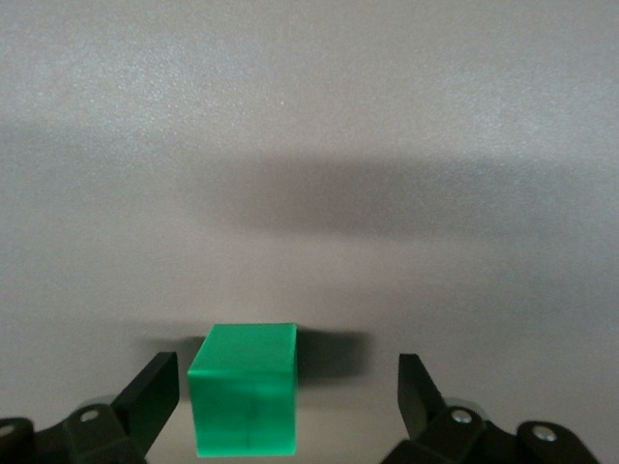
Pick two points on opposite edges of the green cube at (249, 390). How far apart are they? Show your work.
Real size ≈ 3.5 cm
Edges: (191, 390), (295, 390)
Size in pixels = 295 - 191 = 104 px
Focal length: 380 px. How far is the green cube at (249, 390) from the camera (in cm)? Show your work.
Depth = focal length · real size / size in pixels = 380 · 3.5 / 104 = 12.8 cm
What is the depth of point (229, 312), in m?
0.15
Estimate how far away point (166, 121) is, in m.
0.14
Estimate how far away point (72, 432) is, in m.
0.10
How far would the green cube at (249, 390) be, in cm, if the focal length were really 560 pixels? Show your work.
Depth = focal length · real size / size in pixels = 560 · 3.5 / 104 = 18.8 cm
